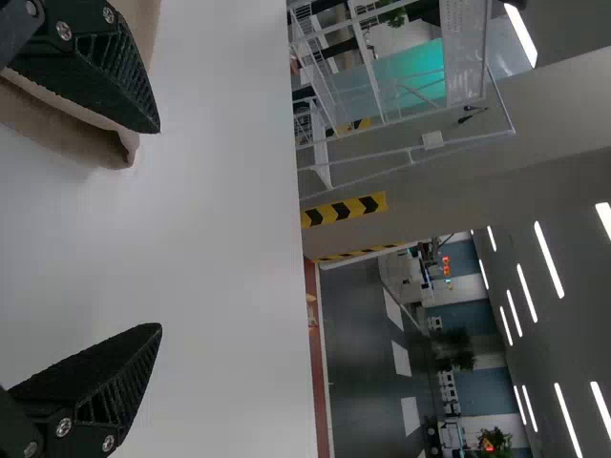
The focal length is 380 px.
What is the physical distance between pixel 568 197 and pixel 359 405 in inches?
104.17

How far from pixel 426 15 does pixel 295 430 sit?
233.4 centimetres

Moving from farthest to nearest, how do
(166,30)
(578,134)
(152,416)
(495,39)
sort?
(495,39) → (578,134) → (166,30) → (152,416)

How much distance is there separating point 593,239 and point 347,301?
284.7cm

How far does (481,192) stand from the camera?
92.72 inches

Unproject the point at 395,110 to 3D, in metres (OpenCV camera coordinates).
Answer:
(0.603, -0.822, 2.637)

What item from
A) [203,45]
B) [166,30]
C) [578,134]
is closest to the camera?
[166,30]

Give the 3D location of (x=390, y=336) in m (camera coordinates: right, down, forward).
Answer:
(1.380, 1.874, 6.398)

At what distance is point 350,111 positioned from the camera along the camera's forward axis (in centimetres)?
263.3

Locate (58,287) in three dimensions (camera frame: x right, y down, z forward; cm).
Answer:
(-15.6, 3.8, 23.1)

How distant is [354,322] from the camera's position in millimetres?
4319

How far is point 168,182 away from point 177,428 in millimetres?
215

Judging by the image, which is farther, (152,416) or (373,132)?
(373,132)

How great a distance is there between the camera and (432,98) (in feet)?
8.42

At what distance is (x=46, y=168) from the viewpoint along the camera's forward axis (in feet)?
0.79

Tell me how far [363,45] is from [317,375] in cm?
227.9

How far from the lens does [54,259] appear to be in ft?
0.77

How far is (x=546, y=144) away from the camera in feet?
7.00

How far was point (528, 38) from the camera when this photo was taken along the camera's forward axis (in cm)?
483.7

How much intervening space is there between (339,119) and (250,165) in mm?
2273

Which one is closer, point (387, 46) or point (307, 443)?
point (307, 443)

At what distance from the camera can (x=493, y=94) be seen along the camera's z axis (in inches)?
93.07

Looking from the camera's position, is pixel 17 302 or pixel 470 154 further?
pixel 470 154
